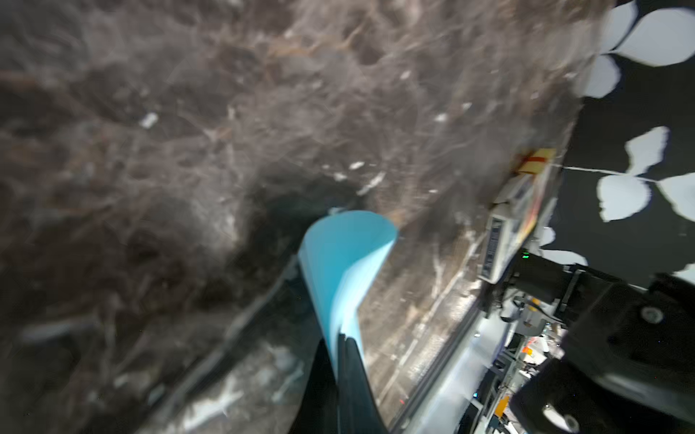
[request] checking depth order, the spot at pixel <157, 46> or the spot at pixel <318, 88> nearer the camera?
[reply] The spot at pixel <157, 46>
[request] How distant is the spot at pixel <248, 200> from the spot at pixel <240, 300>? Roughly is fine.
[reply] Approximately 32mm
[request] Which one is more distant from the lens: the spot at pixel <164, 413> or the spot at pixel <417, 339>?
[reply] The spot at pixel <417, 339>
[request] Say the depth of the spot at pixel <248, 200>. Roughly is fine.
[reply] Approximately 72mm
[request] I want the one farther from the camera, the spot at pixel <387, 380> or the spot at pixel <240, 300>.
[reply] The spot at pixel <387, 380>
